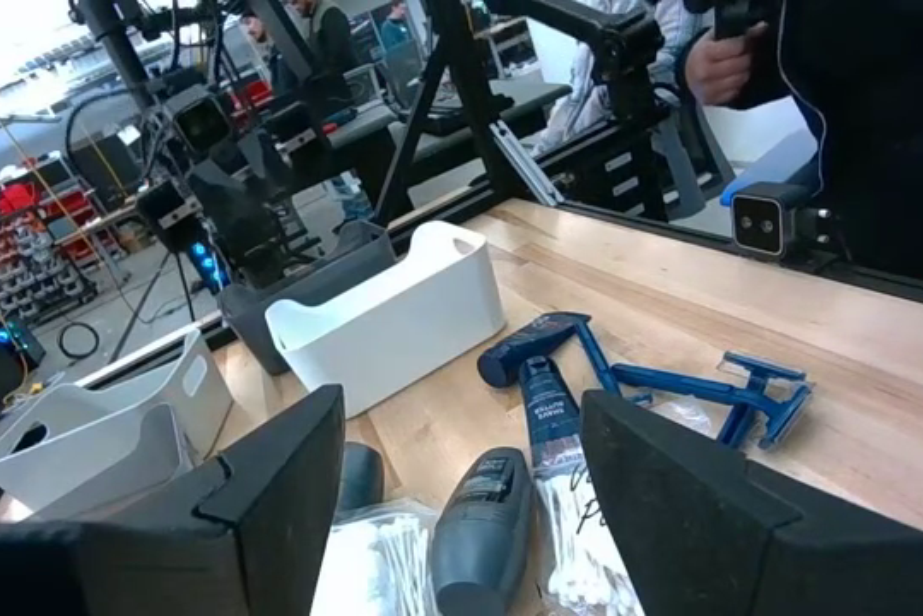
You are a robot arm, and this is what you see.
The distance from the gripper fingertips to the dark blue tube @ (x=535, y=341) is what, in millimetres?
Answer: 302 mm
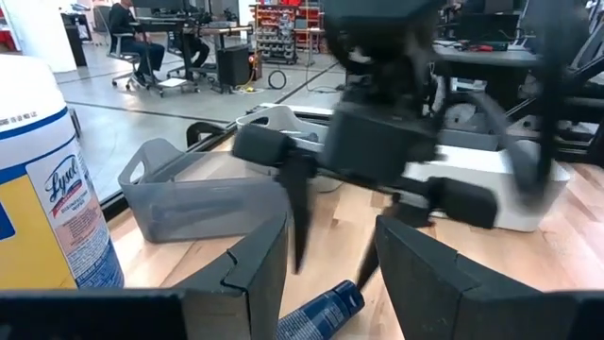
The distance from the gripper fingertips to the dark blue tube @ (x=315, y=321) is what, in millimetres?
Answer: 172 mm
